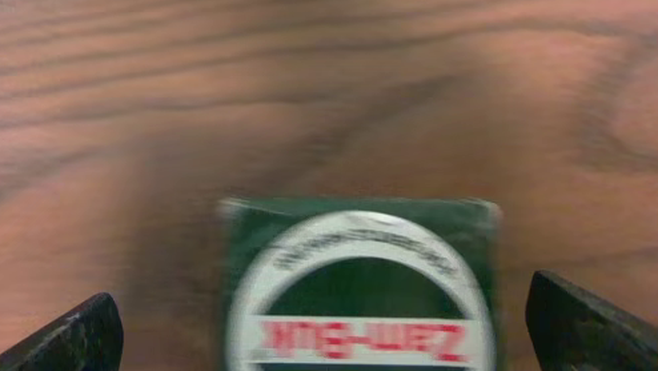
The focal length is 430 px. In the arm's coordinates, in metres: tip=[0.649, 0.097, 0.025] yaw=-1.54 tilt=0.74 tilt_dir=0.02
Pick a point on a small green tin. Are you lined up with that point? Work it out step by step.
Small green tin: at (358, 308)
Spot straight below the gripper: (310, 323)
Offset right in the image ≈ 0.010 m
Offset up in the image ≈ 0.003 m
Image right, in the arm's axes = (cos(yaw), sin(yaw)) = (cos(-1.54), sin(-1.54)) = (0.031, -1.000)
Image up, in the arm's axes = (-sin(yaw), cos(yaw)) = (1.000, 0.031)
Move = offset right * image right + offset up * image up = 0.010 * (0.031, -1.000) + 0.003 * (1.000, 0.031) = (0.003, -0.010) m
Goal = tip + move = (0.649, 0.097) + (0.003, -0.010) = (0.652, 0.087) m
Distance to move = sqrt(0.003^2 + (-0.010)^2) = 0.010 m
Lined up (within 0.02 m)? 0.010 < 0.02, so yes
